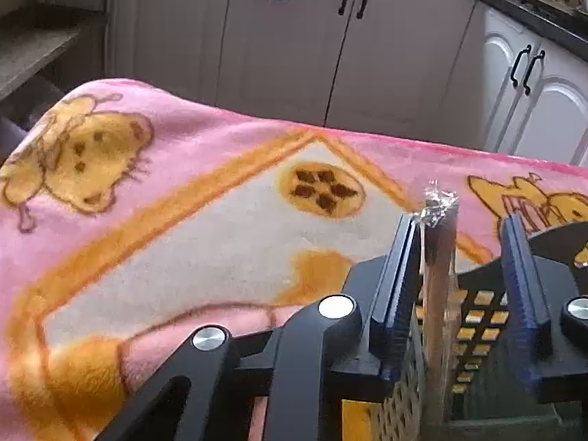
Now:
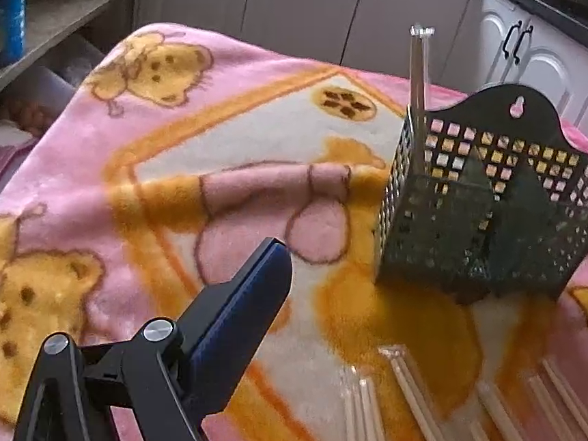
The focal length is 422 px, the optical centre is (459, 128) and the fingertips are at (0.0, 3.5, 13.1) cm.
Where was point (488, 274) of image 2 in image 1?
out of view
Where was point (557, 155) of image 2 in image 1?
out of view
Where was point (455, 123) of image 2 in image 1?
[489, 290]
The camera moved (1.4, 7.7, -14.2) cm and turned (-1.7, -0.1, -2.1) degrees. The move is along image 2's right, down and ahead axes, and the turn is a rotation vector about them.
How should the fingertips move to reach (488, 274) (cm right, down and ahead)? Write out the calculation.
Same point in image 1: out of view, so can't triangulate
Depth ≈ 33.3 cm
Right of the camera ≈ 2.4 cm
Down from the camera ≈ 12.0 cm
Offset = (right, down, depth) − fingertips = (2.4, 12.0, 33.3) − (0.0, 3.5, 13.1) = (2.4, 8.5, 20.2) cm
Between the fingers? no
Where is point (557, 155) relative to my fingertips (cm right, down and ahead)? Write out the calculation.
Same point in image 1: out of view, so can't triangulate
Depth ≈ 37.3 cm
Right of the camera = (x − centre x) × depth / focal length = (557 − 459) × 37.3 / 422 = 8.7 cm
Down from the camera = (y − centre y) × depth / focal length = (155 − 128) × 37.3 / 422 = 2.4 cm
Offset = (right, down, depth) − fingertips = (8.7, 2.4, 37.3) − (0.0, 3.5, 13.1) = (8.7, -1.1, 24.2) cm
Between the fingers? no
